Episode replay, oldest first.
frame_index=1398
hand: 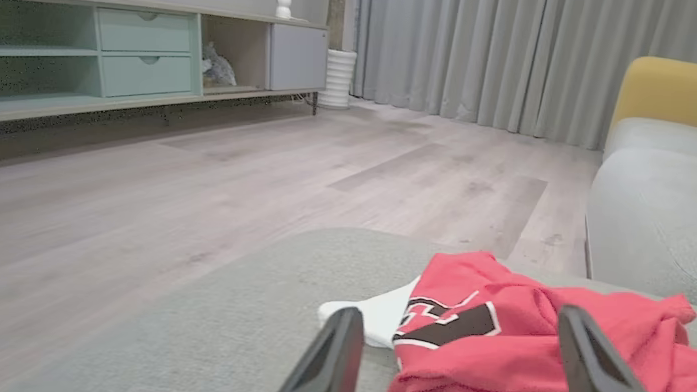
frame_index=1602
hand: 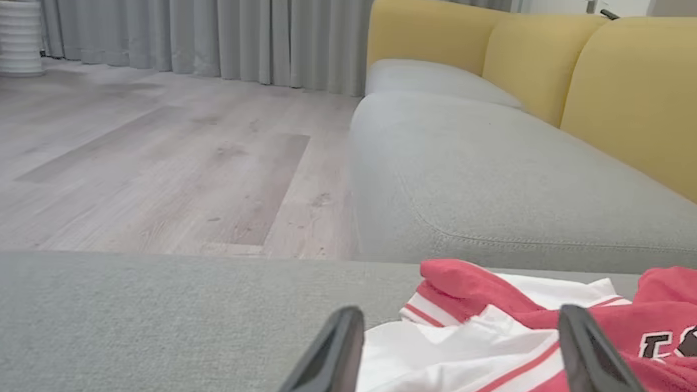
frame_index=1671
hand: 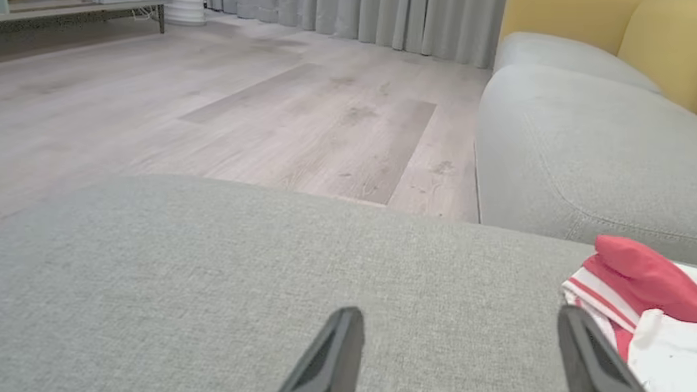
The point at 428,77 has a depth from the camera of 287 cm.
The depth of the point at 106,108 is 172 cm.
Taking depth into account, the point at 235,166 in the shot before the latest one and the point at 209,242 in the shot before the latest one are 63 cm apart.
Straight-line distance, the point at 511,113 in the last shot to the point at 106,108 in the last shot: 127 cm.
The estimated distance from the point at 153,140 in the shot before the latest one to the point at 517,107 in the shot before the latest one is 137 cm.
